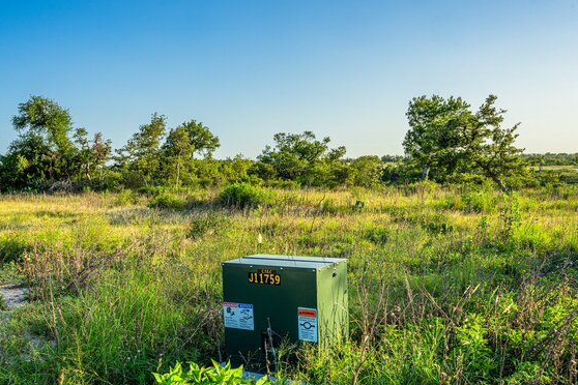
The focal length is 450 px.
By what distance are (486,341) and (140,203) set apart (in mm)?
17708

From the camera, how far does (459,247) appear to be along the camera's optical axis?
7.68 m

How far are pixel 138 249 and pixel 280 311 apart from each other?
2.96 metres

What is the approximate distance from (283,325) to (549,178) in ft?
81.0

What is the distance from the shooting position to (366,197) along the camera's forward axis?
15.0 m

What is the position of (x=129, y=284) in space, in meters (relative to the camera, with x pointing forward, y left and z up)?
(5.01, 1.79, -1.03)

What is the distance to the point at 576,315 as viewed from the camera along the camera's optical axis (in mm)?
3325

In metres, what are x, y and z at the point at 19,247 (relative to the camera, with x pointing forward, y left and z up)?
(8.17, 4.98, -1.02)

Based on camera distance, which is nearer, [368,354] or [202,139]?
[368,354]

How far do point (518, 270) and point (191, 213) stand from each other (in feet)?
34.4

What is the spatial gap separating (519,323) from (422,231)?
550cm

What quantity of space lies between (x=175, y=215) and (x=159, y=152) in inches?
918

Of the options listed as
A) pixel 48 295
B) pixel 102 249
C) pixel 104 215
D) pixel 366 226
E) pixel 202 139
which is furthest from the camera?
pixel 202 139

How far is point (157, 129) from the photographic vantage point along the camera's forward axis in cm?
3608

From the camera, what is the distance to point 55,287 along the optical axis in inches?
222

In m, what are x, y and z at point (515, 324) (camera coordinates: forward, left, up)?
(3.88, -1.94, -1.13)

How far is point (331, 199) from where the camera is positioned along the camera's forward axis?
14.5 meters

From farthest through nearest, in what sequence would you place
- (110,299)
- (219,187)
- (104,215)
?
(219,187), (104,215), (110,299)

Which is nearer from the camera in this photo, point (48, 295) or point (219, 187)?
point (48, 295)

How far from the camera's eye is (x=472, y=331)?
327cm

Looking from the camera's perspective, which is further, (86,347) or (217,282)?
(217,282)

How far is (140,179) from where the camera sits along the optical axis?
32811 mm

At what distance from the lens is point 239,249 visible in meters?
7.08
